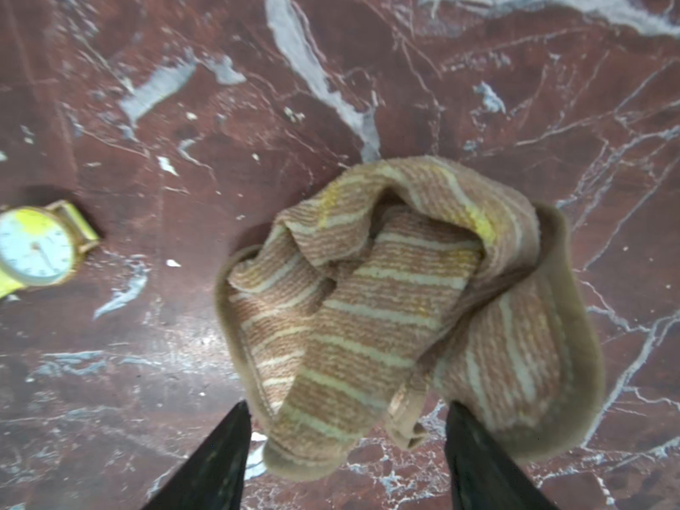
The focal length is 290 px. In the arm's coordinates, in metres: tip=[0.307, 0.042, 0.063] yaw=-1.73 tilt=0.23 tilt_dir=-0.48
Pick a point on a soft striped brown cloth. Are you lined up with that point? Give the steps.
Soft striped brown cloth: at (404, 289)
Going straight down, the gripper lands at: (348, 417)
Offset right in the picture ≈ 0.018 m
Offset up in the picture ≈ 0.038 m
Picture right, in the arm's axes = (cos(yaw), sin(yaw)) = (cos(-1.73), sin(-1.73)) = (-0.159, -0.987)
Picture up, in the arm's axes = (-sin(yaw), cos(yaw)) = (0.987, -0.159)
Move = offset right · picture right + offset up · picture up = 0.018 · (-0.159, -0.987) + 0.038 · (0.987, -0.159) = (0.035, -0.024) m
Target = tip + move = (0.307, 0.042) + (0.035, -0.024) = (0.342, 0.018) m
Length of the move = √(0.035² + (-0.024)²) = 0.042 m
Lined up (within 0.02 m)? 0.042 ≥ 0.02, so no
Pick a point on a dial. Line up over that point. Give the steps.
Dial: at (30, 241)
Going straight down, the gripper lands at: (348, 417)
Offset right in the picture ≈ -0.122 m
Offset up in the picture ≈ 0.049 m
Picture right, in the arm's axes = (cos(yaw), sin(yaw)) = (cos(-1.73), sin(-1.73)) = (-0.159, -0.987)
Picture up, in the arm's axes = (-sin(yaw), cos(yaw)) = (0.987, -0.159)
Move = offset right · picture right + offset up · picture up = -0.122 · (-0.159, -0.987) + 0.049 · (0.987, -0.159) = (0.068, 0.113) m
Target = tip + move = (0.307, 0.042) + (0.068, 0.113) = (0.375, 0.155) m
Length of the move = √(0.068² + 0.113²) = 0.132 m
Lined up before moving (within 0.02 m)? 0.132 ≥ 0.02, so no
